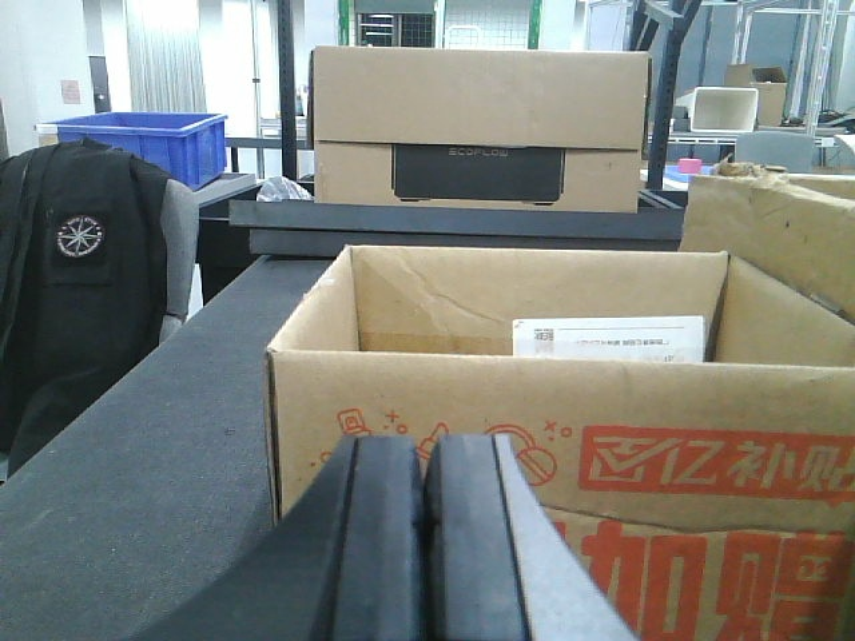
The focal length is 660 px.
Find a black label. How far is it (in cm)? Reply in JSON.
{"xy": [478, 175], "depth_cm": 99.5}
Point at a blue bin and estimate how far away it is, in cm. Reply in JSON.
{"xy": [140, 140], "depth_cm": 141.1}
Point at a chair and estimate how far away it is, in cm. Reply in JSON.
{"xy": [80, 282], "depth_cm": 103.1}
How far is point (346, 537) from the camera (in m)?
0.078
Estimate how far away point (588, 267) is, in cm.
35.8
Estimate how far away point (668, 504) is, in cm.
22.3
